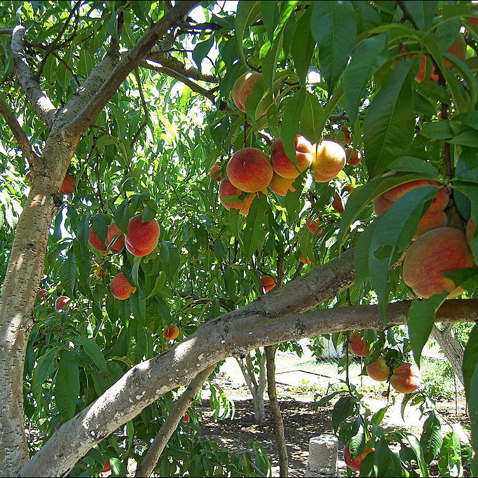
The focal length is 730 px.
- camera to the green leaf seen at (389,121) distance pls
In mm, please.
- 679 millimeters
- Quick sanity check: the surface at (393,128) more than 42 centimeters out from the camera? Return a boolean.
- true
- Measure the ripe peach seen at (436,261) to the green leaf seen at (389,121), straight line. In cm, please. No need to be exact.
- 14 centimeters
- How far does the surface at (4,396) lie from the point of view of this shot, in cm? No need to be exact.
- 86 centimeters
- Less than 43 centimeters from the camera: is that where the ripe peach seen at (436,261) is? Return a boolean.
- false
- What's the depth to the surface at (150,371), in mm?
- 841 millimeters
